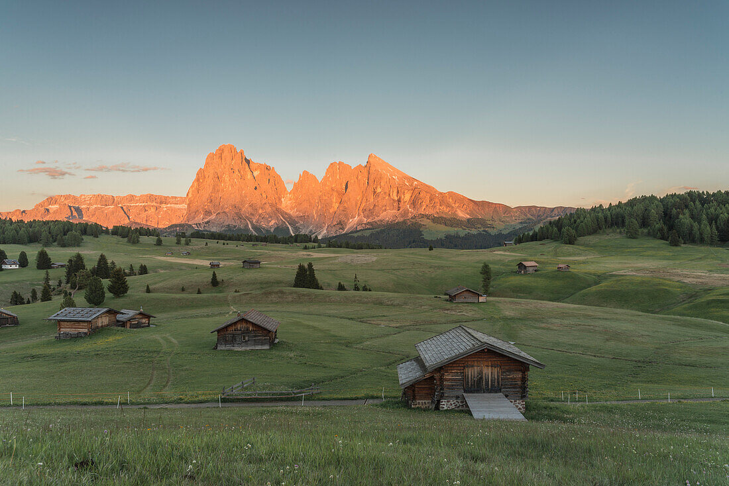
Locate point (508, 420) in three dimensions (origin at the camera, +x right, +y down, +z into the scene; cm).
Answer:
(792, 977, 2033)

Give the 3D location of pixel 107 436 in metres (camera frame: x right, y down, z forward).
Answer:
(-4.42, 3.33, 6.38)

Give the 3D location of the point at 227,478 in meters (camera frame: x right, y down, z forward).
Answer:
(-1.73, 2.99, 4.69)

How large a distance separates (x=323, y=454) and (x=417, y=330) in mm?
63139

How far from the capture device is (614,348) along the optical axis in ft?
173

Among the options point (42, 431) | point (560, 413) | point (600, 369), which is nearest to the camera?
point (42, 431)

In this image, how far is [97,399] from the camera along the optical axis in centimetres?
3397

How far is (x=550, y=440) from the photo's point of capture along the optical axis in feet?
31.1

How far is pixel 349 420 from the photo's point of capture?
19.0 metres

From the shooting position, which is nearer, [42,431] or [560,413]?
[42,431]

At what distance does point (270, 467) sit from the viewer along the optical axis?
5.09 metres

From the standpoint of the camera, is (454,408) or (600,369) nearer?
(454,408)

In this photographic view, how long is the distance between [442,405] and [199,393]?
2350cm

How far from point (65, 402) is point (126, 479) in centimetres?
3951

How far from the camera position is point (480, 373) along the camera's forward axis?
1156 inches

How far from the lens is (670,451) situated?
9117mm

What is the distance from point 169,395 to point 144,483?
36.7 metres

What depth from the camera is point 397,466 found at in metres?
5.57

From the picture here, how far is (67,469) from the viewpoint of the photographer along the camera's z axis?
4379mm

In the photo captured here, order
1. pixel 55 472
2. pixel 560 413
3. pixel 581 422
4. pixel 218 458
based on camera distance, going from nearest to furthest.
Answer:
pixel 55 472
pixel 218 458
pixel 581 422
pixel 560 413

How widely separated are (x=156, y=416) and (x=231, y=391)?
13743 mm

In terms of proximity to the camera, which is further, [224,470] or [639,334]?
[639,334]

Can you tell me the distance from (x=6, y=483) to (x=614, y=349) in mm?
63159
